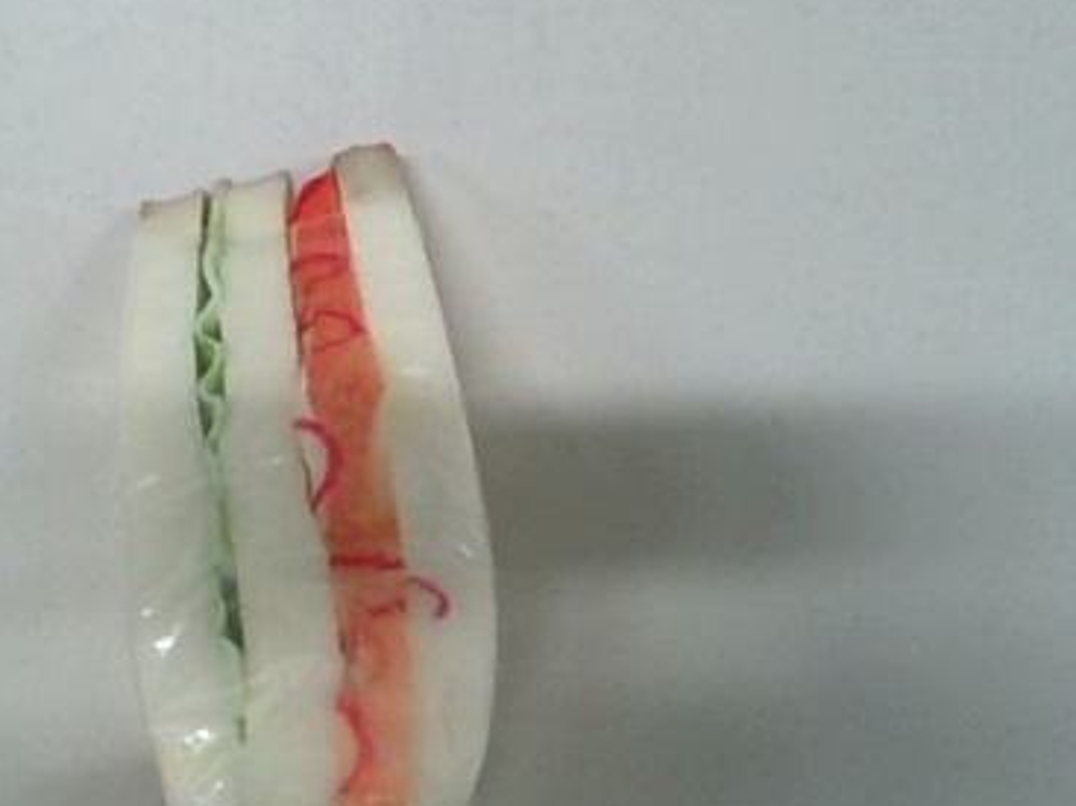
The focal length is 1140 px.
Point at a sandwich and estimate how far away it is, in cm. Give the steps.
Pixel: (312, 555)
Endpoints: (140, 692), (493, 660)
Span in the image = sqrt((493 - 140)^2 + (692 - 660)^2) = 354 px
Physical span: about 4.3 cm
Depth = focal length * physical span / span in the image = 1140 * 4.3 / 354 = 13.8 cm
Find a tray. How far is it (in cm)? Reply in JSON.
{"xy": [866, 203], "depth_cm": 20.1}
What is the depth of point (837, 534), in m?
0.216
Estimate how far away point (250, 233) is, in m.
0.179
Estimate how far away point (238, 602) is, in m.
0.140
